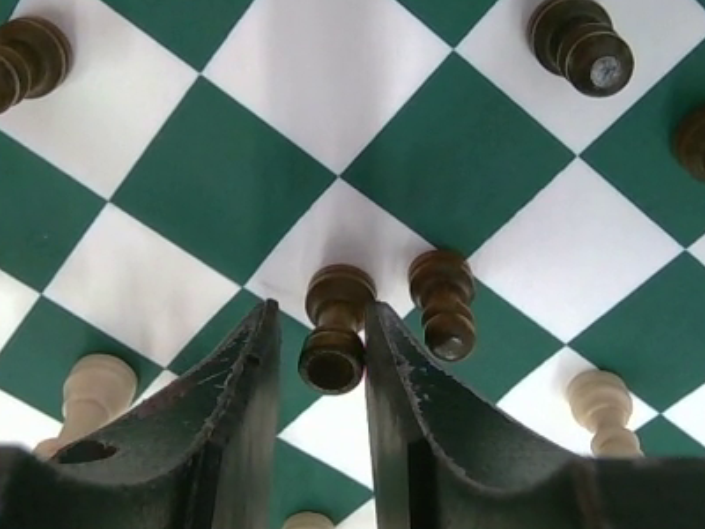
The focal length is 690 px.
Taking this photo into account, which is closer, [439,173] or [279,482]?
[439,173]

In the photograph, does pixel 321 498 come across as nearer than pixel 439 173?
No

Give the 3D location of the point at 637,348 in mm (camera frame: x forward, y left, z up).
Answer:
(178, -72, -21)

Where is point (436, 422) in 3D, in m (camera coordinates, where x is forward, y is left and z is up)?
(0.085, -0.010, -0.019)

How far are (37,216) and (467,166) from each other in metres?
0.10

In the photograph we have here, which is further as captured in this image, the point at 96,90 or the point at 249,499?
the point at 96,90

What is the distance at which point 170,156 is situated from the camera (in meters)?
0.15

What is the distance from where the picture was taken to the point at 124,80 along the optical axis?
0.468 feet

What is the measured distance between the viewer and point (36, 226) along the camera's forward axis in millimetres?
162

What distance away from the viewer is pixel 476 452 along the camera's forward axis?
0.244 feet

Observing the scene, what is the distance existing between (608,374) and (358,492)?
0.08m

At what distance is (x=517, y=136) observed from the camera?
0.15 m

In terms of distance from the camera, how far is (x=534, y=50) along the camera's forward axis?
0.443 ft

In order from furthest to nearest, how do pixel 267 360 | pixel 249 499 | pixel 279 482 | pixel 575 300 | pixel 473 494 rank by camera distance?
pixel 279 482 → pixel 575 300 → pixel 267 360 → pixel 249 499 → pixel 473 494

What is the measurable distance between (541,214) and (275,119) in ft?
0.21

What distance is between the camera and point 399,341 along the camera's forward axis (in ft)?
0.39

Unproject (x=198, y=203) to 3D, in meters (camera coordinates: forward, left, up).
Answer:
(0.158, 0.035, 0.014)

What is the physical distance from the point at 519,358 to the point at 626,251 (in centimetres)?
3.9

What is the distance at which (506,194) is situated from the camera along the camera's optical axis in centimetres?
15.5

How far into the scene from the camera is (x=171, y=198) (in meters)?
0.16

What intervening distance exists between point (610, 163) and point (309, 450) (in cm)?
11.3

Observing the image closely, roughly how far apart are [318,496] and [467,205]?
0.10 m

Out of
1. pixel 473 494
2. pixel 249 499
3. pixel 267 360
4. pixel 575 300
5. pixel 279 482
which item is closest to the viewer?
pixel 473 494
